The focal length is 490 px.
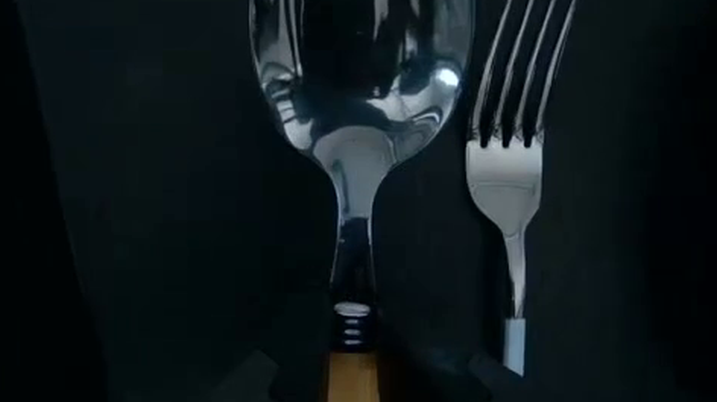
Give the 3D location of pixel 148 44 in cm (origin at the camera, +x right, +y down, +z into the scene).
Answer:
(-4.9, -3.7, 11.3)

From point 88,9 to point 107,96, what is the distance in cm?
2.0

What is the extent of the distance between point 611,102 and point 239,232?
0.335ft

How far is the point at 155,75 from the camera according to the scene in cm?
11.3

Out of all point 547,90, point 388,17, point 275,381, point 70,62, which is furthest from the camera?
point 547,90

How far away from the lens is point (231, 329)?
0.116 meters

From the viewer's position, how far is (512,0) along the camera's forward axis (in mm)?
131

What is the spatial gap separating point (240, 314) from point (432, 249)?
0.051m

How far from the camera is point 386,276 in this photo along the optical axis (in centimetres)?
12.4

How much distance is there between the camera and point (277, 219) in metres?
0.118

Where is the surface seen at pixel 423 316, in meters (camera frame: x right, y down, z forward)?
(0.016, 0.030, 0.127)

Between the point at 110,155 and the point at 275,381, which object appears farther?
the point at 110,155

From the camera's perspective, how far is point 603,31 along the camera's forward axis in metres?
0.136

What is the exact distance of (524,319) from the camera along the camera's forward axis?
132mm

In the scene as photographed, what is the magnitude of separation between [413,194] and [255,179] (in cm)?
4.0

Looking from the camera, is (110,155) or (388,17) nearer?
(388,17)

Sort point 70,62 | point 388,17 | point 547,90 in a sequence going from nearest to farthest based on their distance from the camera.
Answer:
point 388,17, point 70,62, point 547,90

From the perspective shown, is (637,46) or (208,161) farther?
(637,46)

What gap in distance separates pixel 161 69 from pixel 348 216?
0.058 metres

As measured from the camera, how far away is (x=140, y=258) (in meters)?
0.112

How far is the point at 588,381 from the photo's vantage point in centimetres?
13.6

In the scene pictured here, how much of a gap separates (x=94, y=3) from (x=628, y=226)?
0.476 feet

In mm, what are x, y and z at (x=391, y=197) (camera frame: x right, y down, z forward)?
(8, -1, 124)
